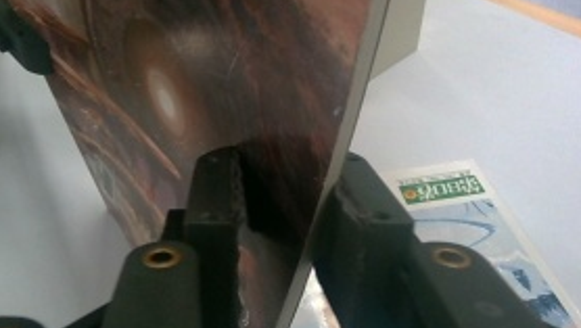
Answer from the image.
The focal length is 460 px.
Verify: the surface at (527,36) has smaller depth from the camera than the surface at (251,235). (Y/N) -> N
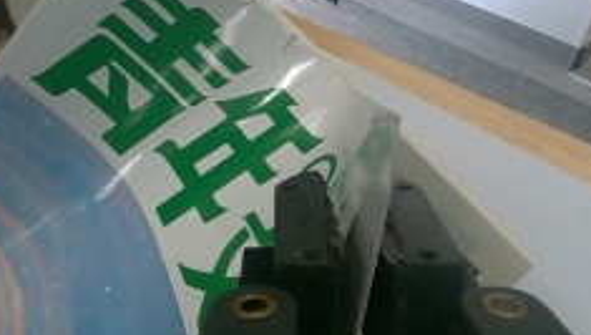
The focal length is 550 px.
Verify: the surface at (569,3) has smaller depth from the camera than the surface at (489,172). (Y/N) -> N
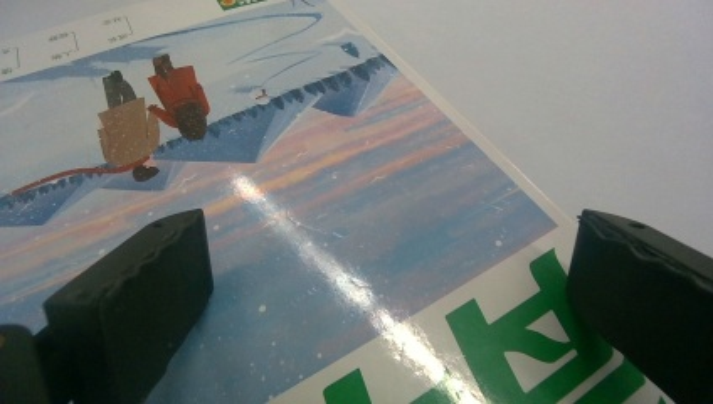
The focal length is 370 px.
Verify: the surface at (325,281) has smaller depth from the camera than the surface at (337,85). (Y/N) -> Y
